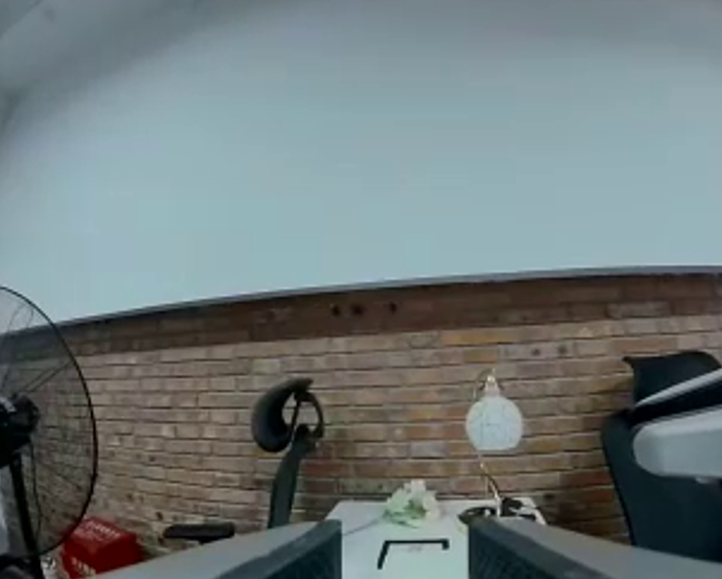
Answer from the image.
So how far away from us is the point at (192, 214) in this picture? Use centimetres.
127.3 cm, roughly.
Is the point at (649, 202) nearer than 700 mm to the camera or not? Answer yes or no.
no
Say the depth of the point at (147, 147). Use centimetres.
142.1 cm or so.
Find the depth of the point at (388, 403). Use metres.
That's 1.092 m.
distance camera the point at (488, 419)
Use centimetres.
The depth is 71.2 cm.
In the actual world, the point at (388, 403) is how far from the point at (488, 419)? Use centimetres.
I get 43.4 cm.
